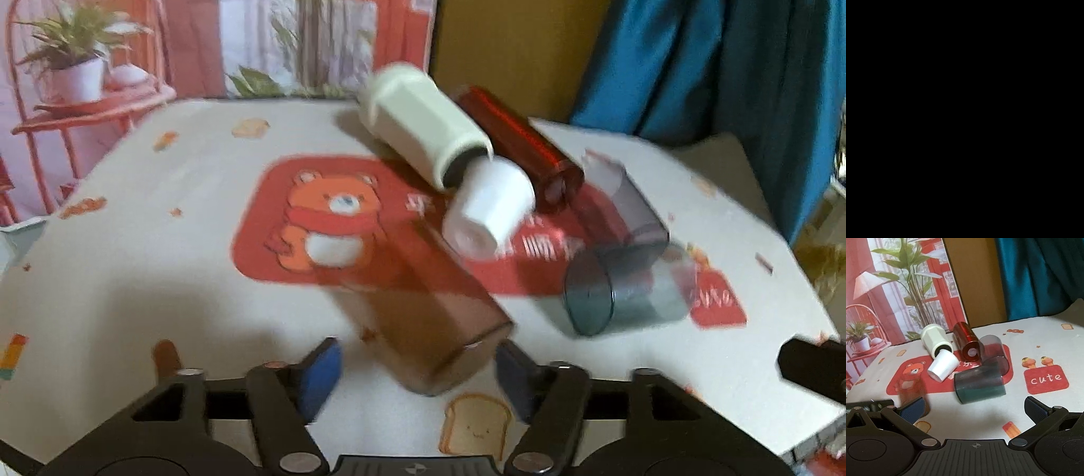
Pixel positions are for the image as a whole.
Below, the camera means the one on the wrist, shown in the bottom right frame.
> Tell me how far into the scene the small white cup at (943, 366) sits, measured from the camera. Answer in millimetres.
370 millimetres
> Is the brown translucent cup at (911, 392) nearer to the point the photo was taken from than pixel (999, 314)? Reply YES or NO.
YES
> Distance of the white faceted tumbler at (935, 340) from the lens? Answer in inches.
17.2 inches
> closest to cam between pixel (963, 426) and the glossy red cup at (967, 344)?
Pixel (963, 426)
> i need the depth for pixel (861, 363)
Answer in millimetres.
953 millimetres
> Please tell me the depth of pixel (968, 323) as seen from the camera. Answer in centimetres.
84.0 centimetres
